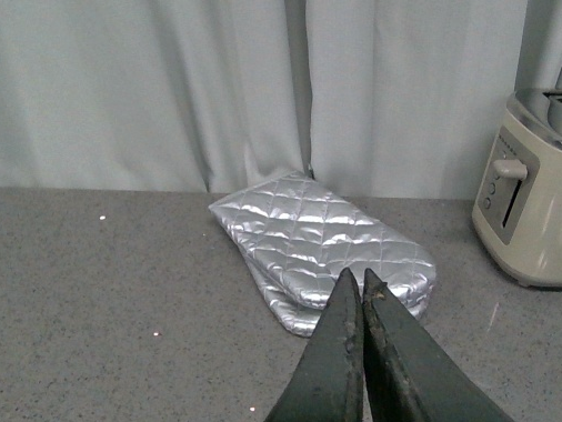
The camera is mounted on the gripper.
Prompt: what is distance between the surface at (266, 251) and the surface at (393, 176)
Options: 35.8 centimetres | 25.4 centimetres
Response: 25.4 centimetres

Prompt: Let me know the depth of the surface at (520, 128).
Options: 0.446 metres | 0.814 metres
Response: 0.446 metres

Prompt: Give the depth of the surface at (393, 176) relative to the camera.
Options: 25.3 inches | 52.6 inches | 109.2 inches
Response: 25.3 inches

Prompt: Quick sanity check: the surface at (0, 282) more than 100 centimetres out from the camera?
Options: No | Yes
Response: No

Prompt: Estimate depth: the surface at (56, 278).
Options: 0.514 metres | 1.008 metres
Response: 0.514 metres

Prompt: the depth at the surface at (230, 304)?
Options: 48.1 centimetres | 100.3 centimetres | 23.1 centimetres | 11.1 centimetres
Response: 48.1 centimetres

